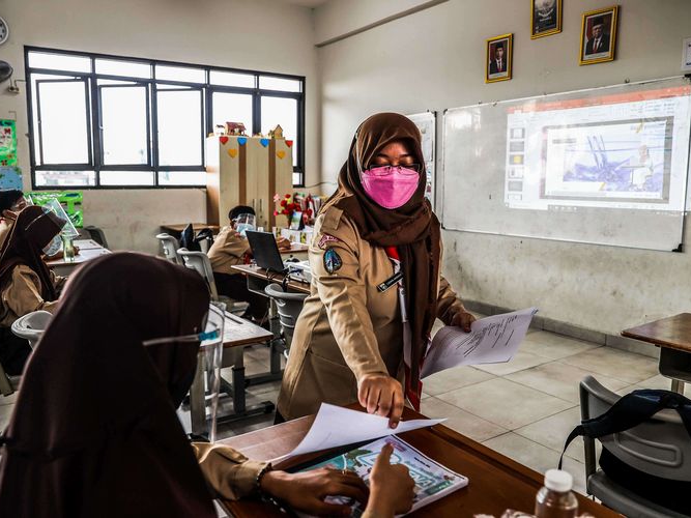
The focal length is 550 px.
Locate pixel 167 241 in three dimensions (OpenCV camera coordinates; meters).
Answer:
(-1.58, -0.15, 4.94)

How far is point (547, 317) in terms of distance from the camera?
4.99 meters

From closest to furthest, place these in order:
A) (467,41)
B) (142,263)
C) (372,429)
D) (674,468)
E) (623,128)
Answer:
1. (142,263)
2. (372,429)
3. (674,468)
4. (623,128)
5. (467,41)

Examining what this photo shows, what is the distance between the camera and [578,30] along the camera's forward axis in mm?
4517

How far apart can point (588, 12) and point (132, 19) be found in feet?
17.0

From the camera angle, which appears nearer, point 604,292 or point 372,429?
point 372,429

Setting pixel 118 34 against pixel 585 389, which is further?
pixel 118 34

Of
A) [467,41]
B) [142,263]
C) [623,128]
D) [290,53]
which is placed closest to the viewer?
[142,263]

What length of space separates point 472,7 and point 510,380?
375cm

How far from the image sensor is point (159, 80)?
7.01 meters

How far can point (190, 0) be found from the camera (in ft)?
23.0

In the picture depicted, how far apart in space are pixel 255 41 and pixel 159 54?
134cm

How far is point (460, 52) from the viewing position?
564 cm

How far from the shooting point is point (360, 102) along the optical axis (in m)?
7.28

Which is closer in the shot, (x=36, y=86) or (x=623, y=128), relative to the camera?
(x=623, y=128)

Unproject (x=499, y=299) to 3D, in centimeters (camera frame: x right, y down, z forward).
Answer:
(153, 41, 546)

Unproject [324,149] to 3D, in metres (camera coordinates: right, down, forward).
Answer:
(-0.31, -1.63, 8.23)

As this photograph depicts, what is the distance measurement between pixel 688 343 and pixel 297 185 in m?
6.65

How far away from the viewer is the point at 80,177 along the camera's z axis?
6.70 metres

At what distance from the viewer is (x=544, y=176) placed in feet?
15.9

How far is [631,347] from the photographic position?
14.2ft

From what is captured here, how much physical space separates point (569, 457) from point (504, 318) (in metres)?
1.64

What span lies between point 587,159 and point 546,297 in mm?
1280
